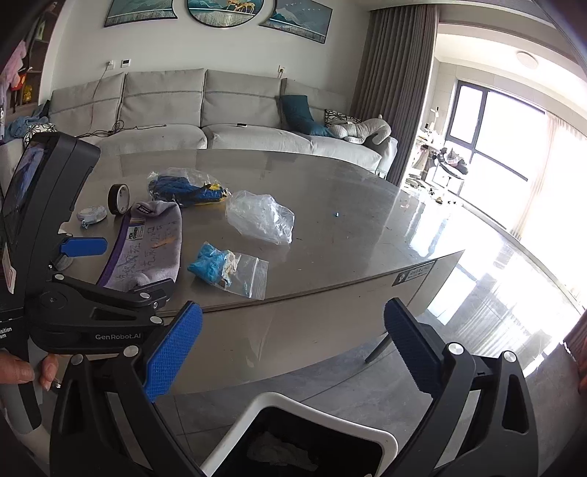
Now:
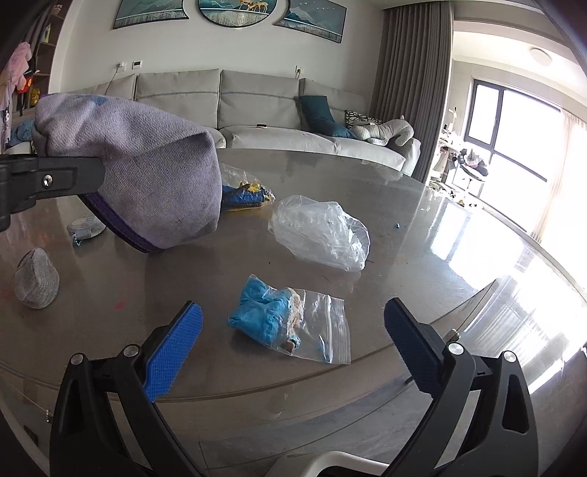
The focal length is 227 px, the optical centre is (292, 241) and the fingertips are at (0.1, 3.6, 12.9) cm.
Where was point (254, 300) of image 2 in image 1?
[205, 256]
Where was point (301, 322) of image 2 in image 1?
[234, 271]
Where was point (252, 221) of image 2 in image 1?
[214, 212]
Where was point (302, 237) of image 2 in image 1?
[244, 220]
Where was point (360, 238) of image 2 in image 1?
[287, 220]
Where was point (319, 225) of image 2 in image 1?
[254, 210]
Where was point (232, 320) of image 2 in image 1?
[190, 266]
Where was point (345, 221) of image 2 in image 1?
[274, 208]
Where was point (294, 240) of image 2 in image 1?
[240, 222]
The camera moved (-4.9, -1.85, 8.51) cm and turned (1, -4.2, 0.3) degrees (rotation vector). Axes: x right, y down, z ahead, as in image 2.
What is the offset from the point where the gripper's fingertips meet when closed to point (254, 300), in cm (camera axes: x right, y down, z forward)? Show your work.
Match in image 1: (205, 256)
Lens distortion: small
With the camera's turn undone = (205, 256) rotated by (-1, 4.2, -0.3) degrees = (224, 260)
Parallax in y = 260 − 300 = -40 px
Pixels from centre = 260 − 241 = 19 px
Depth = (focal length × move down − pixels from centre × move ahead) / parallax = (227 × (-1.85) − 19 × 8.51) / (-40) = (-419.95 − 161.69) / (-40) = -581.64 / (-40) = 14.5 cm
Right of the camera = (x − centre x) × depth / focal length = (254 − 292) × 14.5 / 227 = -2.4 cm
Down from the camera = (y − centre y) × depth / focal length = (300 − 241) × 14.5 / 227 = 3.8 cm
From the fingertips = (right, down, depth) − fingertips = (-2.4, 3.8, 14.5) − (0.1, 3.6, 12.9) = (-2.5, 0.2, 1.6) cm
Would the fingertips close on that exact spot? no
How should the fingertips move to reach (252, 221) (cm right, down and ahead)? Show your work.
Match in image 1: (214, 212)
Lens distortion: too large to triangulate
Estimated depth ≈ 26.6 cm
Right of the camera ≈ -4.8 cm
Down from the camera ≈ -2.5 cm
From the fingertips = (right, down, depth) − fingertips = (-4.8, -2.5, 26.6) − (0.1, 3.6, 12.9) = (-4.9, -6.1, 13.7) cm
Would the fingertips close on that exact spot? no
